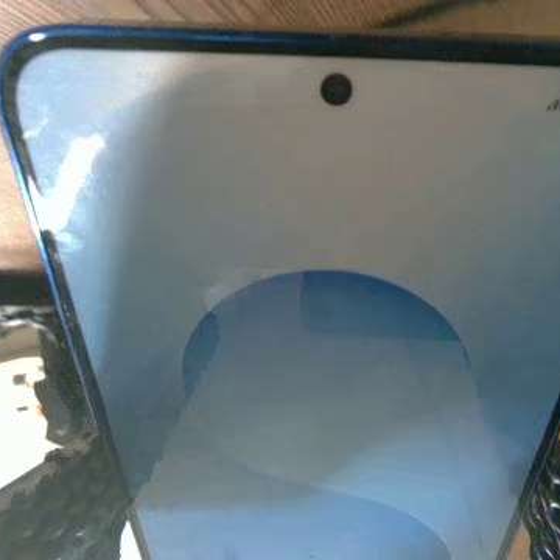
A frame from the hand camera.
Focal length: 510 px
### Need the vertical delta between the gripper's pointing axis and the phone near (339, 209) in end-effector coordinates. Report lengths in centimetres. Return JSON. Use signs: + is down.
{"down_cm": -5.3}

